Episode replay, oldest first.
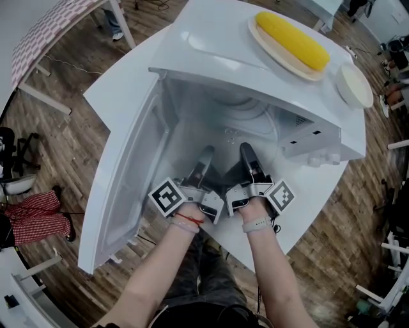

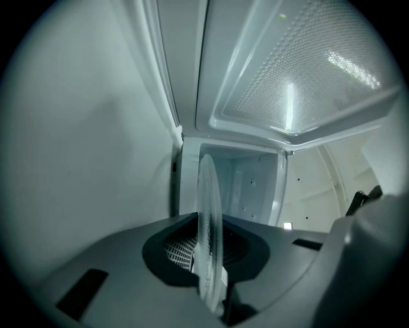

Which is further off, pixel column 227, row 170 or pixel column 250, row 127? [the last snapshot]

pixel column 227, row 170

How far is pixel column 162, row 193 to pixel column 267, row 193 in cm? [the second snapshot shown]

22.3

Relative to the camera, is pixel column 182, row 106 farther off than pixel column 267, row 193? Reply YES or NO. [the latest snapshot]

NO.

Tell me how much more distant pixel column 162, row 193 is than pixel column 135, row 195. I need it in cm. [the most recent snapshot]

6.2

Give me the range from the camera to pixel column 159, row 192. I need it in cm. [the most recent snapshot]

11.2

